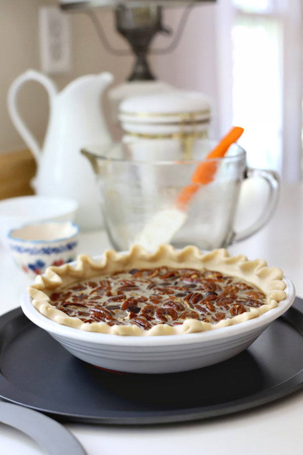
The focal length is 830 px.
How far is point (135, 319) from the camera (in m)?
0.753
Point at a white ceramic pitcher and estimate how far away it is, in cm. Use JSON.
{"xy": [66, 139], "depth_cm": 126.2}
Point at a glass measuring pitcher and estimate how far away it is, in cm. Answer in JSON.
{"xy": [160, 189], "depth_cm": 106.6}
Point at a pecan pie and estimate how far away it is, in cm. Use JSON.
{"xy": [157, 291], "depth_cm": 82.2}
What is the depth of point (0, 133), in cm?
137.9
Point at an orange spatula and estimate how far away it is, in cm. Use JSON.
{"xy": [183, 200], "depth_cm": 106.2}
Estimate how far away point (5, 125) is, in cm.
139.3
